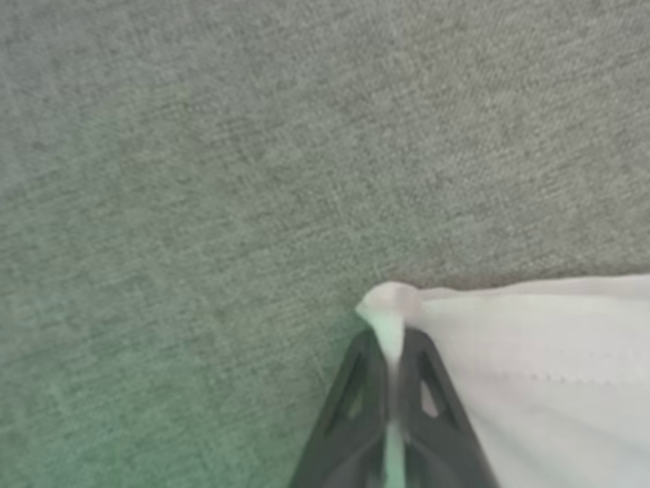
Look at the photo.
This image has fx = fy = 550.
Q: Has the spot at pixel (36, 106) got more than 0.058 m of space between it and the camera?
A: yes
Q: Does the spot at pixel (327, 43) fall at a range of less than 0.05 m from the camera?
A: no
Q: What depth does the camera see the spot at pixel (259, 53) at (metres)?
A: 0.105
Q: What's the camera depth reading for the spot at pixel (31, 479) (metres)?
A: 0.108
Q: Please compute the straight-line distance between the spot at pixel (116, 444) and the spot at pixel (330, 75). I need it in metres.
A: 0.080
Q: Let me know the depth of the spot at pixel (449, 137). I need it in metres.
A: 0.103
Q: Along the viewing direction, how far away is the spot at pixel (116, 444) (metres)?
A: 0.106
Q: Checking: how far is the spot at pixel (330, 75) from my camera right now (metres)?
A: 0.104
